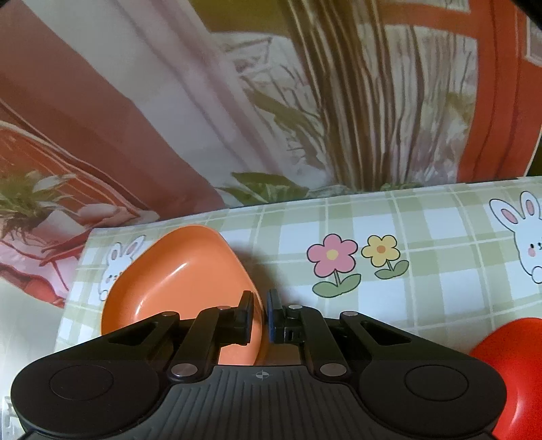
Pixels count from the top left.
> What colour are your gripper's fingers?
My gripper's fingers are black.
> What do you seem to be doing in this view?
Handling a dish
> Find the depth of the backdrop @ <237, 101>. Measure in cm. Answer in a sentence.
The depth is 18.6 cm.
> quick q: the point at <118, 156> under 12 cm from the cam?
no
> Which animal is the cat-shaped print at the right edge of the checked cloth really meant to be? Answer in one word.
Rabbit
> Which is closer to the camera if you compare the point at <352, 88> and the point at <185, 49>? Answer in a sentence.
That would be the point at <185, 49>.
